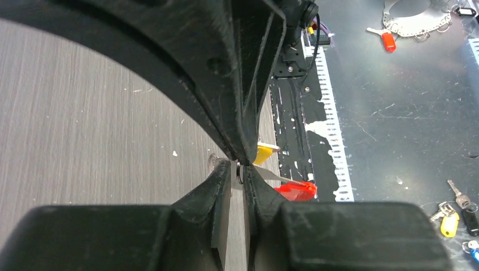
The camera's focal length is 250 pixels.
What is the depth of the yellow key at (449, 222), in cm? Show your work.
Actual size ≈ 4.1 cm
Edge pixels: (446, 237), (452, 214)
Size in pixels = √((452 − 446)² + (237 − 214)²) = 24 px
Depth = focal length × actual size / size in pixels = 250 × 4.1 / 24 = 42.7 cm
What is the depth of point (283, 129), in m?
0.475
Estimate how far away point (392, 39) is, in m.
0.536
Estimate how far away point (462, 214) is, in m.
0.435
